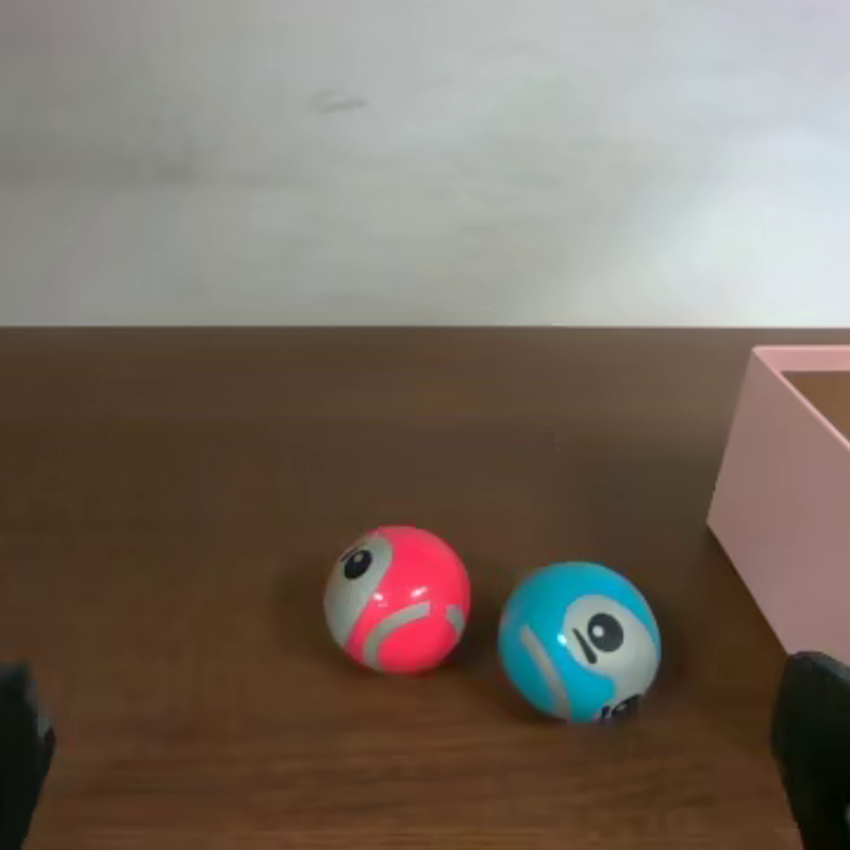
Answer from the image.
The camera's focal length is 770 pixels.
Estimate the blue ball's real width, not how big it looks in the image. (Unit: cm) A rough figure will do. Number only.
6

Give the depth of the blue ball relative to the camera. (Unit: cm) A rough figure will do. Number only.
27

